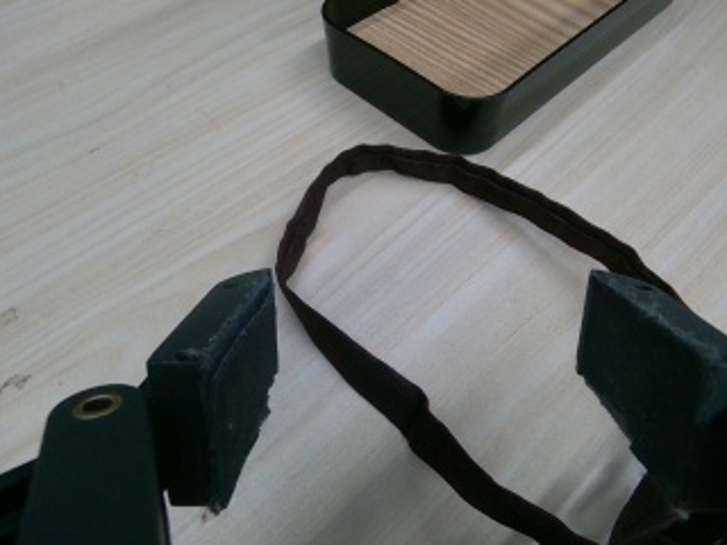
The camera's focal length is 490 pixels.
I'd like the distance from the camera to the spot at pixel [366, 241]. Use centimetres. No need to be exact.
19 centimetres

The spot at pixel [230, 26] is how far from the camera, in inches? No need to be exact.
10 inches

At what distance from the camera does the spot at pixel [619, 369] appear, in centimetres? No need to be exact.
9 centimetres

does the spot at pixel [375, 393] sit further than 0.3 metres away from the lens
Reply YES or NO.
NO

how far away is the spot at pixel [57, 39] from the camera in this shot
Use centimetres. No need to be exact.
26 centimetres

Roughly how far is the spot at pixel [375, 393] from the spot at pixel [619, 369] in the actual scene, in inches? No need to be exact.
3 inches

